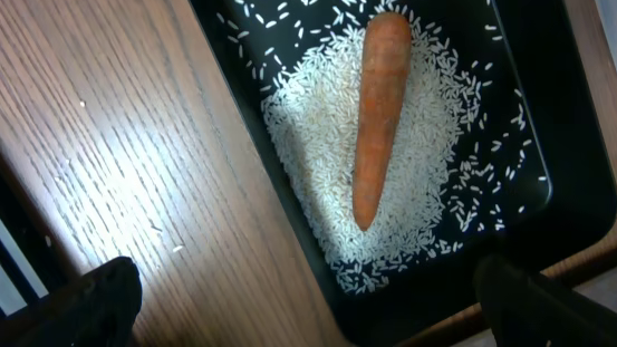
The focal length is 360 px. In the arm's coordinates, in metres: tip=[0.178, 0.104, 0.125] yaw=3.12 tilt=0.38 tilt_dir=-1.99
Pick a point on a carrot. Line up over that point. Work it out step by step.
Carrot: at (386, 44)
Going straight down, the gripper lands at: (272, 178)
Error right in the picture ~ 0.061 m
Error up in the picture ~ 0.078 m
Picture right, in the arm's axes = (cos(yaw), sin(yaw)) = (cos(3.12), sin(3.12)) = (-1.000, 0.022)
Picture up, in the arm's axes = (-sin(yaw), cos(yaw)) = (-0.022, -1.000)
Move = error right * picture right + error up * picture up = 0.061 * (-1.000, 0.022) + 0.078 * (-0.022, -1.000) = (-0.063, -0.077) m
New position = tip + move = (0.178, 0.104) + (-0.063, -0.077) = (0.115, 0.027) m
Distance to move = sqrt((-0.063)**2 + (-0.077)**2) = 0.099 m
Lined up before the move (within 0.02 m)? 0.099 >= 0.02, so no
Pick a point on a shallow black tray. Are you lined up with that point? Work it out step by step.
Shallow black tray: at (382, 317)
Going straight down, the gripper lands at: (272, 178)
Error right in the picture ~ 0.068 m
Error up in the picture ~ -0.089 m
Picture right, in the arm's axes = (cos(yaw), sin(yaw)) = (cos(3.12), sin(3.12)) = (-1.000, 0.022)
Picture up, in the arm's axes = (-sin(yaw), cos(yaw)) = (-0.022, -1.000)
Move = error right * picture right + error up * picture up = 0.068 * (-1.000, 0.022) + (-0.089) * (-0.022, -1.000) = (-0.066, 0.090) m
New position = tip + move = (0.178, 0.104) + (-0.066, 0.090) = (0.112, 0.194) m
Distance to move = sqrt((-0.066)**2 + 0.090**2) = 0.112 m
Lined up (within 0.02 m)? 0.112 >= 0.02, so no
